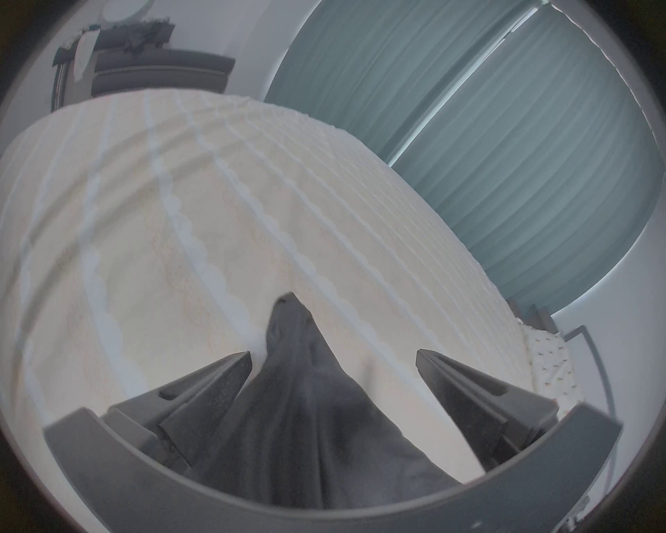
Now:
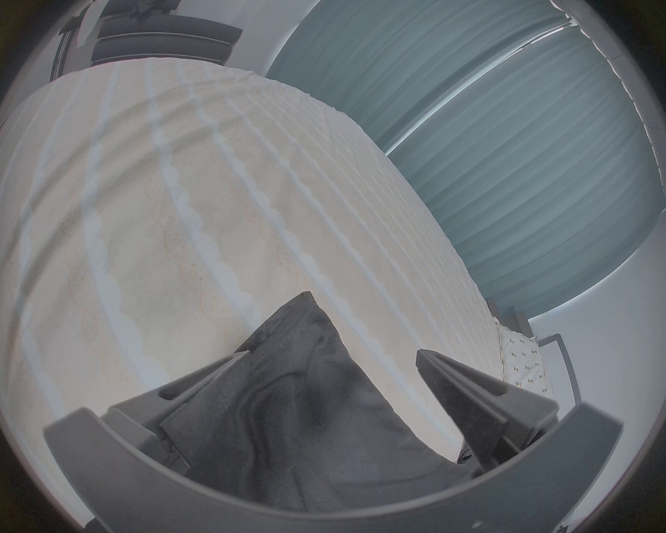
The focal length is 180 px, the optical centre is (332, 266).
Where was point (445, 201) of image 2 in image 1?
[454, 205]
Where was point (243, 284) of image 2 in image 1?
[255, 317]
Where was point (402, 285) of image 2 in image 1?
[425, 298]
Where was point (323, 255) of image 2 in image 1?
[340, 277]
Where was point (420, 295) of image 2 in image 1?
[444, 307]
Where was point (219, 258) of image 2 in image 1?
[227, 290]
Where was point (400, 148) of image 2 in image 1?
[402, 158]
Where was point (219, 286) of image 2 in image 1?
[229, 321]
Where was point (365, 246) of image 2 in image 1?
[383, 262]
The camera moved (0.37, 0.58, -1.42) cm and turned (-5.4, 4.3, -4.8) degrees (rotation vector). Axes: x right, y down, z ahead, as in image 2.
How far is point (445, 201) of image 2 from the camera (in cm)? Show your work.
In image 1: (454, 205)
Lens distortion: too large to triangulate
Depth ≈ 110.2 cm
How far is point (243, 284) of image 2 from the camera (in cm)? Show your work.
In image 1: (255, 317)
Lens distortion: small
With the camera's turn undone = (255, 317) rotated by (5.4, -4.3, 4.8) degrees = (237, 293)
Parallax in y = 293 - 284 = 9 px, too small to triangulate
Depth ≈ 12.8 cm
